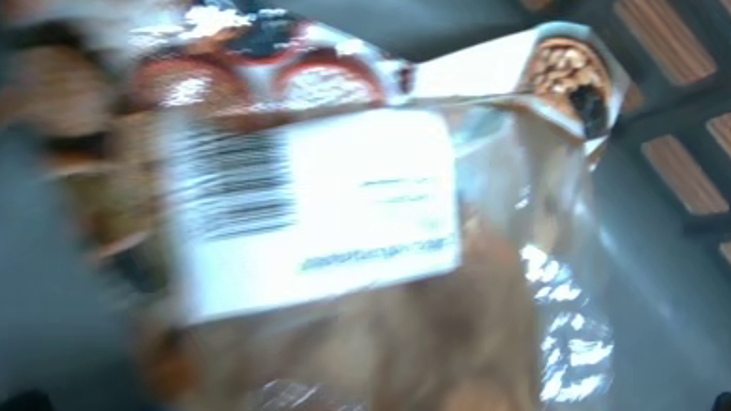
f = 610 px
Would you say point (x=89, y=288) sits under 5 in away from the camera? nope
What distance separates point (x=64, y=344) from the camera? about 6.4 in
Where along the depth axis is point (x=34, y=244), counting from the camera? about 6.4 in
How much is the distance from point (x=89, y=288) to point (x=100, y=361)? about 0.8 in
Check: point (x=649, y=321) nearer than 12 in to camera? yep
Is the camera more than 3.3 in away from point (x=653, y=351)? yep
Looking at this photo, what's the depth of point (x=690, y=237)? about 6.8 in
